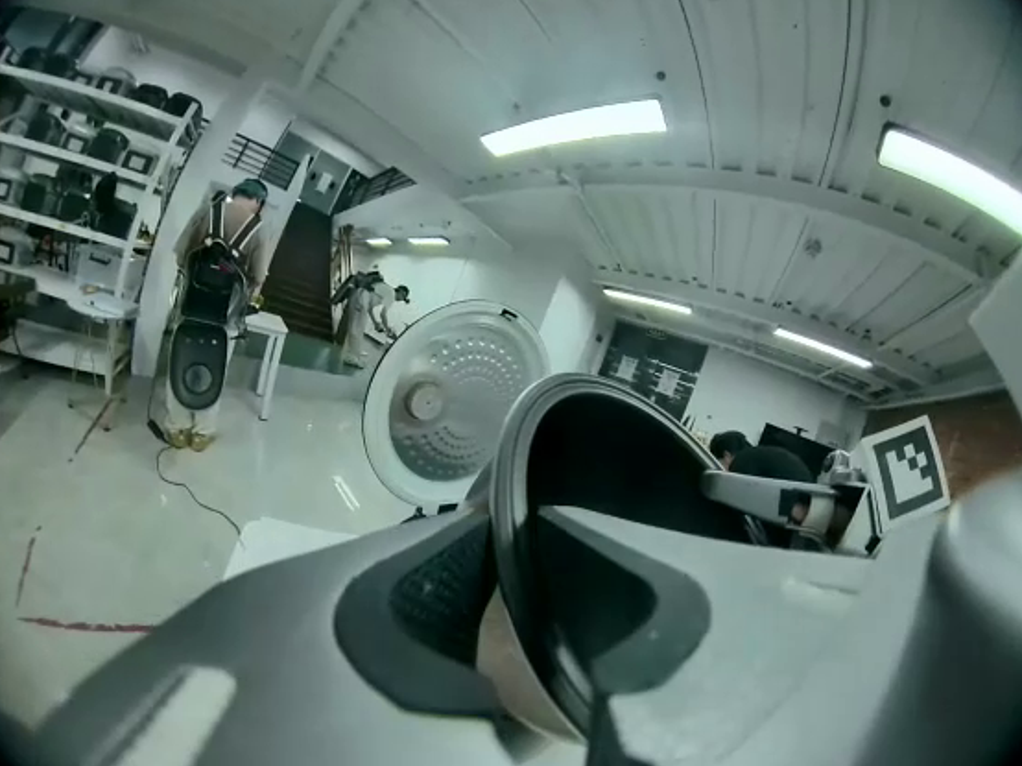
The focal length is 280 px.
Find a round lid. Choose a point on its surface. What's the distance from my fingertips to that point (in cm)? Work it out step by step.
Where the fingertips would meet: at (529, 499), depth ≈ 11.0 cm
Round lid: at (439, 397), depth ≈ 30.4 cm
Forward = object depth - fingertip depth = 30.4 - 11.0 = 19.4 cm
Right of the fingertips ≈ -8.6 cm
Down from the fingertips ≈ -2.4 cm
Total distance = sqrt(forward^2 + right^2 + down^2) = sqrt(19.4^2 + (-8.6)^2 + (-2.4)^2) = 21.4 cm
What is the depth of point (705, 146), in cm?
125.5
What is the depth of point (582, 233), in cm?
312.0
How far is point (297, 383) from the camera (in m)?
2.516
